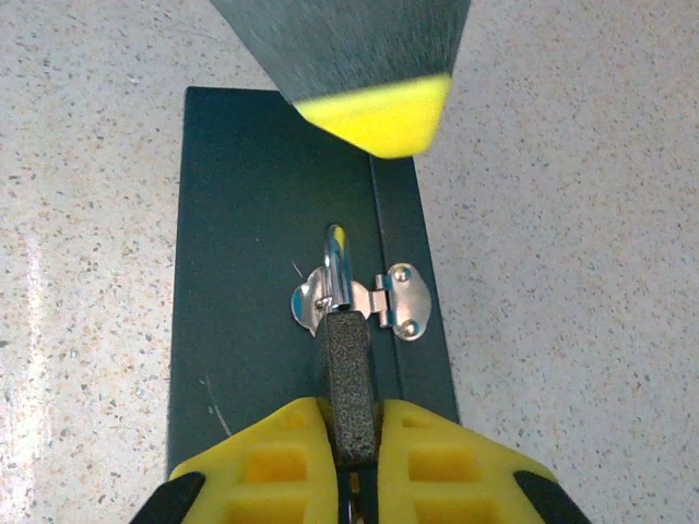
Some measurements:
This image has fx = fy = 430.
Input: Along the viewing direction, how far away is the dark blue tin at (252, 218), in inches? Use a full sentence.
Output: In this image, the depth of the dark blue tin at (252, 218) is roughly 5.1 in.
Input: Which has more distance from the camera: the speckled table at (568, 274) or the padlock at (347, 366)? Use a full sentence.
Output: Out of the padlock at (347, 366) and the speckled table at (568, 274), the one further from the camera is the speckled table.
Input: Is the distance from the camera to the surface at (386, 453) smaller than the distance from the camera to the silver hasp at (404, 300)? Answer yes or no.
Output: yes
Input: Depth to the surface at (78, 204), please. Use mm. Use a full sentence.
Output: The z-distance from the camera to the surface at (78, 204) is 257 mm.
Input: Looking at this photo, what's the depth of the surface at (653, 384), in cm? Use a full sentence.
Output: The distance between the lens and the surface at (653, 384) is 29.1 cm.
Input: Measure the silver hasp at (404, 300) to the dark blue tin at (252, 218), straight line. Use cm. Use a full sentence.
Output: The distance of the silver hasp at (404, 300) from the dark blue tin at (252, 218) is about 5.2 cm.
